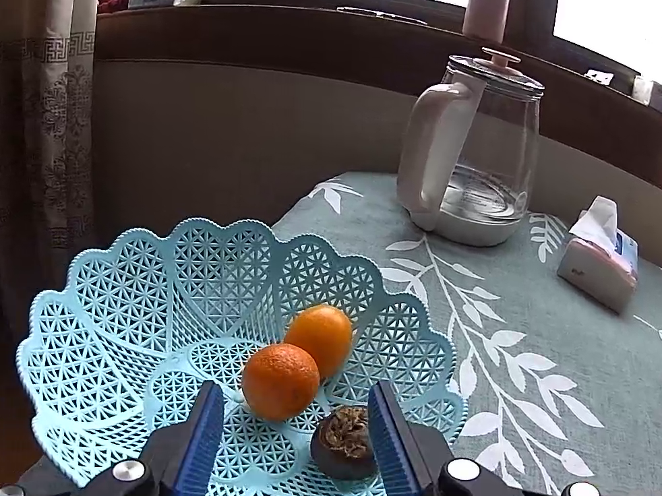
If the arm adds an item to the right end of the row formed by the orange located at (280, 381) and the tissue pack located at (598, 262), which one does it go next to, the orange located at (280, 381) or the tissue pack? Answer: The tissue pack.
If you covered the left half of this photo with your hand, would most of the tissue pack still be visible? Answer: Yes.
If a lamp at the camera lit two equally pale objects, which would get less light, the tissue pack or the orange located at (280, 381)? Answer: The tissue pack.
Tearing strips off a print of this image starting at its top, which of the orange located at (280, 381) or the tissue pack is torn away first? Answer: The tissue pack.
